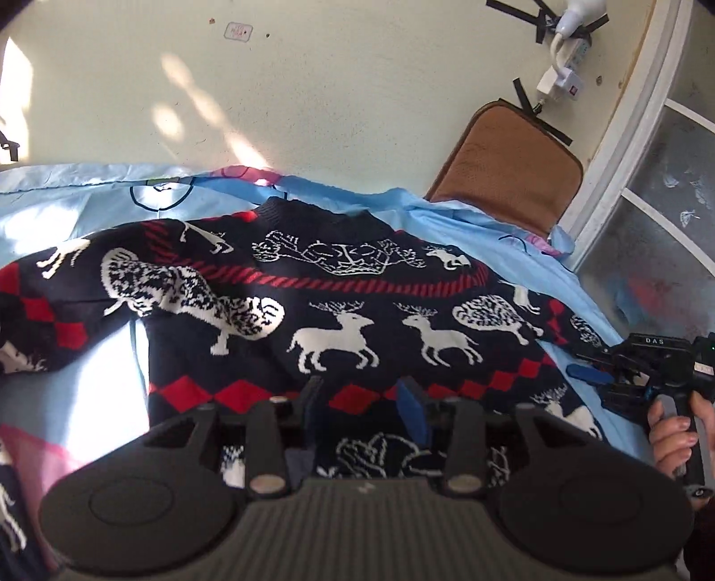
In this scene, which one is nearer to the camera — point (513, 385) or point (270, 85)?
point (513, 385)

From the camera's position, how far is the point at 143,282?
0.550ft

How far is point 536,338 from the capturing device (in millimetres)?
327

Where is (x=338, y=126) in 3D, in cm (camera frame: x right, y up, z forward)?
(-3.8, 25.4, 41.9)

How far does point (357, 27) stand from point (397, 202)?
278 millimetres

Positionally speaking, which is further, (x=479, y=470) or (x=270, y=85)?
(x=270, y=85)

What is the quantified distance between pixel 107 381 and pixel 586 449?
220 mm

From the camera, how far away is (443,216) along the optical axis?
525mm

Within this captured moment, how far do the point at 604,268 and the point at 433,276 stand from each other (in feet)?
1.925

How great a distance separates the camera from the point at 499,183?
539 mm

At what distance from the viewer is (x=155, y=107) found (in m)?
0.311

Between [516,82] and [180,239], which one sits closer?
[180,239]

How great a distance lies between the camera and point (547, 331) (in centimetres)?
34.3

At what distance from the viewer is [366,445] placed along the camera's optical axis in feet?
0.581

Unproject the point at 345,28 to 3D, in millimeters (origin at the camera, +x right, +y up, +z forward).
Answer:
(-26, 361, 320)

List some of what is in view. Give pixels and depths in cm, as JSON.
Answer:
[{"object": "brown cushion", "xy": [510, 166], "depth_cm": 51.8}, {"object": "light blue sheet", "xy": [514, 233], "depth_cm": 55.9}, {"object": "sweater", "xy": [340, 304], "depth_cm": 25.8}]

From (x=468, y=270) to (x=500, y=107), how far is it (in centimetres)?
30.7

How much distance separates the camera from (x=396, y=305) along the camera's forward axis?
27.9 cm
